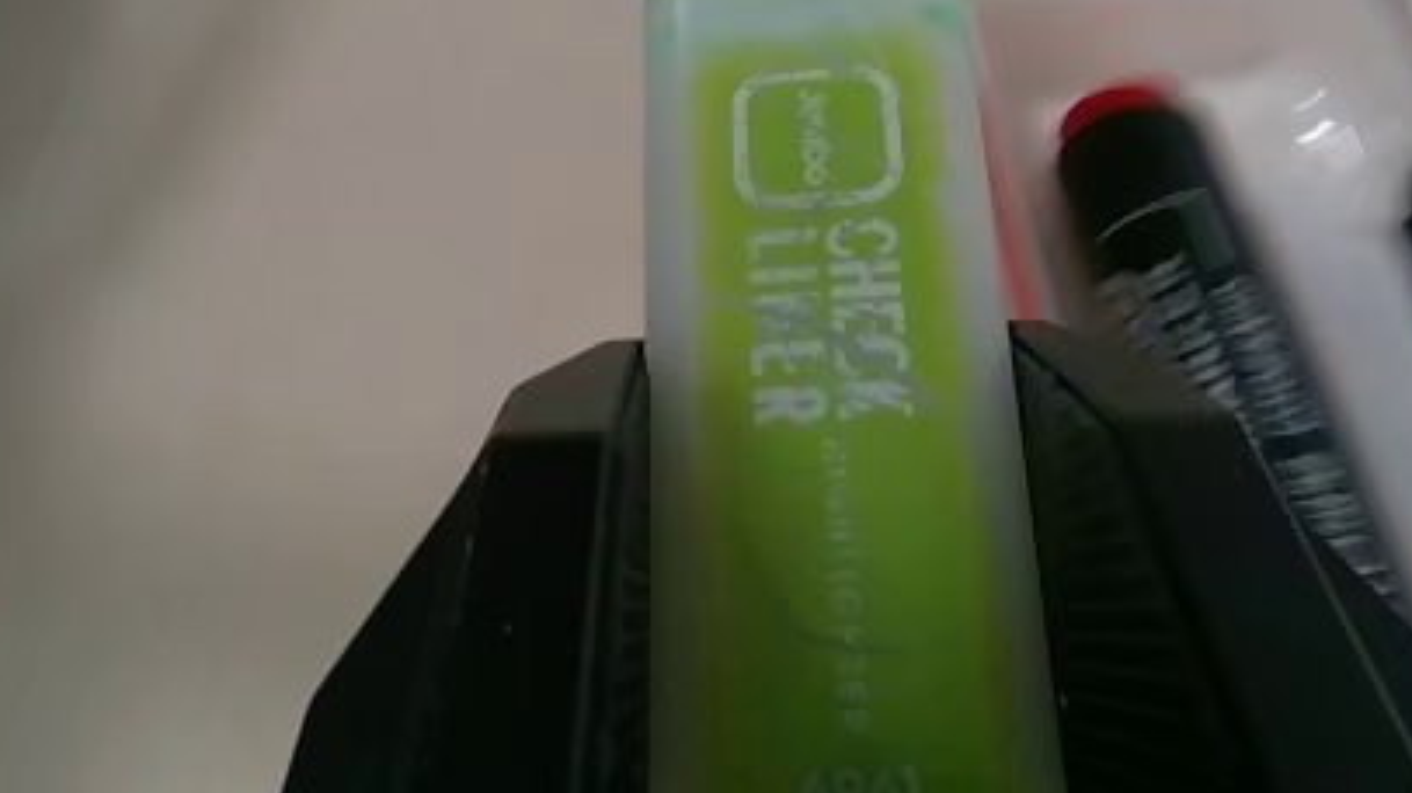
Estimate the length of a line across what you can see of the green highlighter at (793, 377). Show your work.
Actual size ~ 2.3 cm
Edges: (659, 378), (1010, 376)
Size in the image = sqrt((1010 - 659)**2 + (378 - 376)**2) = 351 px
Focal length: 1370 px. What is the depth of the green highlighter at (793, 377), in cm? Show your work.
Depth = focal length * actual size / size in the image = 1370 * 2.3 / 351 = 9.0 cm
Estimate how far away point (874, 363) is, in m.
0.087
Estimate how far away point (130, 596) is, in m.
0.160
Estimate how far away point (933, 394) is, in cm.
8.6
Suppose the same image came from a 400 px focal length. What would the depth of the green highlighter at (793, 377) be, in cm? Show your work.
Depth = focal length * actual size / size in the image = 400 * 2.3 / 351 = 2.6 cm
